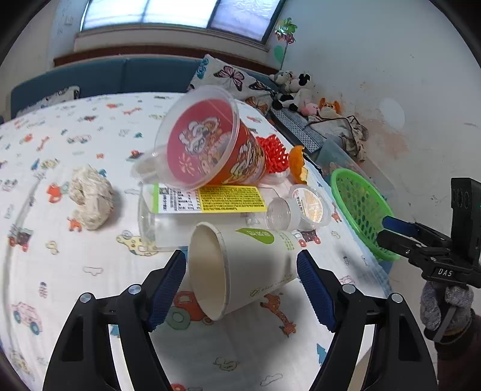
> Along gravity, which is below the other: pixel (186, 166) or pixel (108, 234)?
pixel (108, 234)
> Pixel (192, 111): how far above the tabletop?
9.9 centimetres
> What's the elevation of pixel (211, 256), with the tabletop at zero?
3.6 centimetres
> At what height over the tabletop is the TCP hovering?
5.1 centimetres
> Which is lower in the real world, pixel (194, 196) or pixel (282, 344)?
pixel (282, 344)
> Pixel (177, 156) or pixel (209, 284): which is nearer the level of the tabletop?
pixel (209, 284)
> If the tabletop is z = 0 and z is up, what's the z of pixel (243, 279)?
6.1 centimetres
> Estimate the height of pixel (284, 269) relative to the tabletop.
5.0 centimetres
